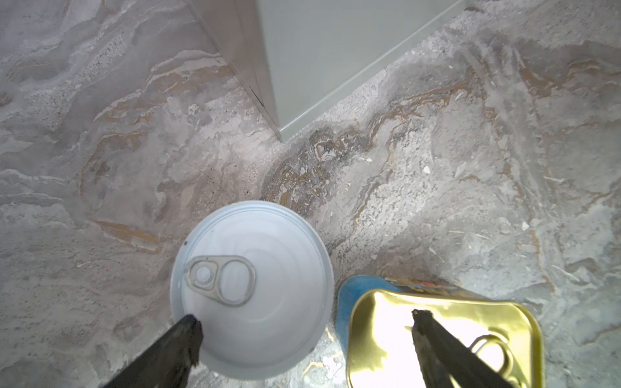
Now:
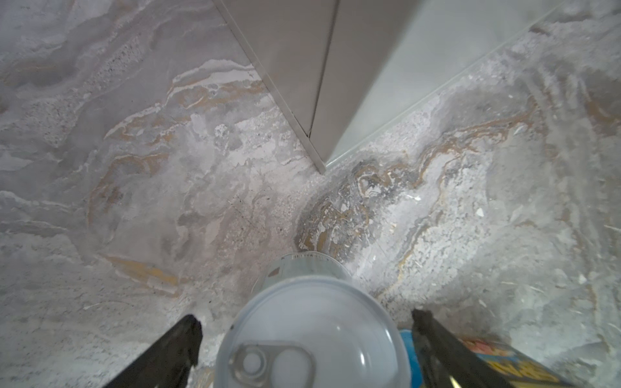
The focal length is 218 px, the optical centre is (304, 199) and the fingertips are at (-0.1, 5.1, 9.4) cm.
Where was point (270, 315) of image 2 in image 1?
[219, 235]
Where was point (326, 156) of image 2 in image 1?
[277, 120]
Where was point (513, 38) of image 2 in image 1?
[449, 13]
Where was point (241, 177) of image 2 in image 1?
[211, 148]
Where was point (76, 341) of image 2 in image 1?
[70, 295]
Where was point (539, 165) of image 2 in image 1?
[480, 126]
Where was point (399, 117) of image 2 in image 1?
[346, 87]
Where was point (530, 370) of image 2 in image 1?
[462, 294]
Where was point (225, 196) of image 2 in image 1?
[197, 165]
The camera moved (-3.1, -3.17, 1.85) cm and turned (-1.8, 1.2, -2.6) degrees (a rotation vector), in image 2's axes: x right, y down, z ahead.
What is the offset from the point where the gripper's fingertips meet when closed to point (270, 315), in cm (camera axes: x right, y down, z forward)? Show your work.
Match in image 1: (219, 235)
Lens distortion: small
With the camera's turn undone = (219, 235) rotated by (1.8, -1.2, 2.6) degrees = (213, 224)
Disparity in y = 224 - 315 = -91 px
Pixels from centre = 224 - 199 = 25 px
Depth = (focal length × move down - pixels from centre × move ahead) / disparity = (218 × (-3.17) - 25 × 1.85) / (-91) = (-691.06 - 46.25) / (-91) = -737.31 / (-91) = 8.1 cm
Right of the camera ≈ -1.2 cm
Down from the camera ≈ 4.0 cm
From the fingertips = (right, down, depth) - fingertips = (-1.2, 4.0, 8.1) - (-0.1, 5.1, 9.4) = (-1.1, -1.1, -1.3) cm
Would the fingertips close on that exact spot? maybe
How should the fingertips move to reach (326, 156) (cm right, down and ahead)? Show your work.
Match in image 1: (277, 120)
Lens distortion: small
With the camera's turn undone = (277, 120) rotated by (1.8, -1.2, 2.6) degrees = (276, 111)
Disparity in x = 276 - 326 = -50 px
Pixels from centre = 276 - 304 = -28 px
Depth = (focal length × move right - pixels from centre × move ahead) / disparity = (218 × (-3.1) - (-28) × 1.85) / (-50) = (-675.8 - (-51.8)) / (-50) = -624 / (-50) = 12.5 cm
Right of the camera ≈ 1.3 cm
Down from the camera ≈ -2.3 cm
From the fingertips = (right, down, depth) - fingertips = (1.3, -2.3, 12.5) - (-0.1, 5.1, 9.4) = (1.4, -7.4, 3.1) cm
Would the fingertips close on that exact spot? no
